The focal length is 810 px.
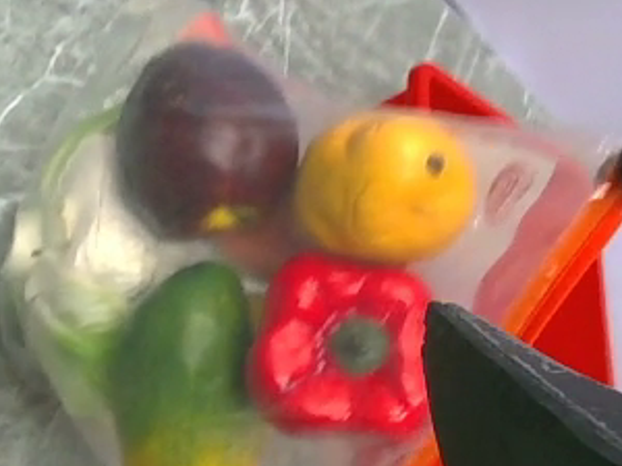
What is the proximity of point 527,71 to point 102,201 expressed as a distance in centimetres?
73.1

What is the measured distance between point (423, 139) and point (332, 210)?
1.64 inches

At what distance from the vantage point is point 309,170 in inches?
12.34

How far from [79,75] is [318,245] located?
25.9 centimetres

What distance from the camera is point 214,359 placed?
0.31 meters

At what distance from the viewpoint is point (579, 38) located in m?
0.90

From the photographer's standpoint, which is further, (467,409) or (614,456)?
(467,409)

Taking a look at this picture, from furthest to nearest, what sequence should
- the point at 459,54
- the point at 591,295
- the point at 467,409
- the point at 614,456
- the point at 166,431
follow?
the point at 459,54
the point at 591,295
the point at 166,431
the point at 467,409
the point at 614,456

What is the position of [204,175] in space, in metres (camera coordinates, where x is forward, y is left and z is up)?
(0.315, 0.042, 0.023)

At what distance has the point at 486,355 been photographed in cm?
12.0

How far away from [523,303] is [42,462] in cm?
28.6

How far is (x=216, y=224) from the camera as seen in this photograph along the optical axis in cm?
32.4

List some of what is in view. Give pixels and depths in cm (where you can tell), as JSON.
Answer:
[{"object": "red pepper", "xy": [338, 344], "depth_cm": 30.0}, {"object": "cauliflower", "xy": [69, 268]}, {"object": "red-green mango", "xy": [179, 423], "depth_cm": 31.3}, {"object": "dark purple fruit", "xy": [208, 139], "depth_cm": 31.4}]

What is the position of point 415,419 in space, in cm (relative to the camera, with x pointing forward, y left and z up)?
(29.7, -3.7, -6.7)

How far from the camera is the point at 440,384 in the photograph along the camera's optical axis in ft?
0.47

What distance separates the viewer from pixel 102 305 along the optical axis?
0.33 m

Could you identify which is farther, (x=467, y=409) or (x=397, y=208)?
(x=397, y=208)

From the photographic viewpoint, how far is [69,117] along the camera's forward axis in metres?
0.48
